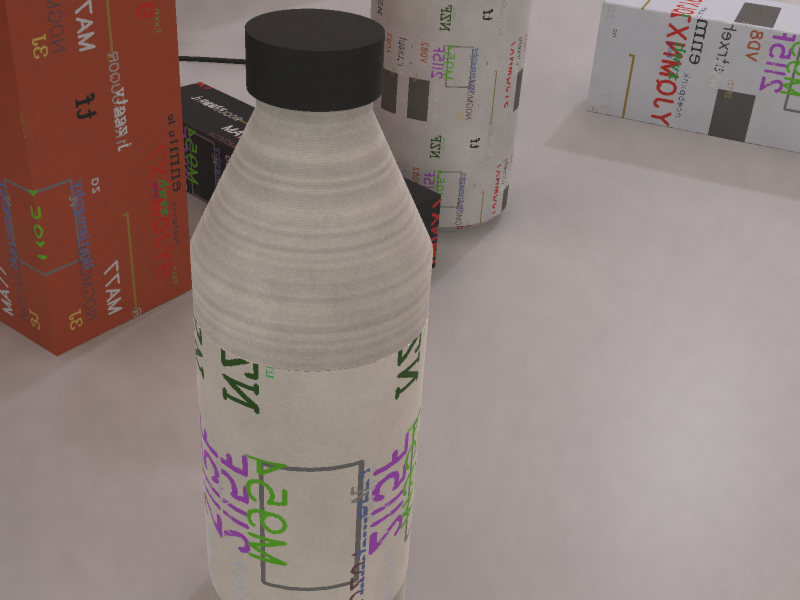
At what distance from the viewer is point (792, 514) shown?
0.350 m

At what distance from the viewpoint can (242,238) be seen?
0.735 feet

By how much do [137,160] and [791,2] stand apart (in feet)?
2.426

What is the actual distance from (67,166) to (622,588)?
0.242 metres

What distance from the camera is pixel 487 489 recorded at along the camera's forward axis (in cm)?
35.2

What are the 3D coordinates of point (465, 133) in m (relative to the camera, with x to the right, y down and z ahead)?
(0.031, -0.078, 0.480)

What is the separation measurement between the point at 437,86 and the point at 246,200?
0.260 meters

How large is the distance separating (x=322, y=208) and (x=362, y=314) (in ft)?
0.083

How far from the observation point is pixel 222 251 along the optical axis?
0.227 meters

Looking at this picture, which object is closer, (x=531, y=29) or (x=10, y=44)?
(x=10, y=44)

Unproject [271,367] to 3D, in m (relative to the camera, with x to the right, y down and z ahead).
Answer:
(-0.029, 0.015, 0.231)

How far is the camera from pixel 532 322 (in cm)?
44.5

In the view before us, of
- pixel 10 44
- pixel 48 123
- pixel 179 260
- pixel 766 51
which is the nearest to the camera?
pixel 10 44

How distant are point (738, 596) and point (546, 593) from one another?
6.0 cm

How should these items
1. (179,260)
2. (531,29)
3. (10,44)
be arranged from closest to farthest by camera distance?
(10,44), (179,260), (531,29)

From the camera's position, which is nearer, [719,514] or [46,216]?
[719,514]

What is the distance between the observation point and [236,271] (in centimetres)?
22.5

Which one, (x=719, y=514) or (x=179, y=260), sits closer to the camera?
(x=719, y=514)

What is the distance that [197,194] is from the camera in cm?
52.7

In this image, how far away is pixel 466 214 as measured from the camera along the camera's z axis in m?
0.504

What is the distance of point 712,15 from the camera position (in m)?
0.619

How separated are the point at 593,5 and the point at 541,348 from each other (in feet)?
1.800

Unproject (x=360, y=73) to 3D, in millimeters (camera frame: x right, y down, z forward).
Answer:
(-8, -47, 213)
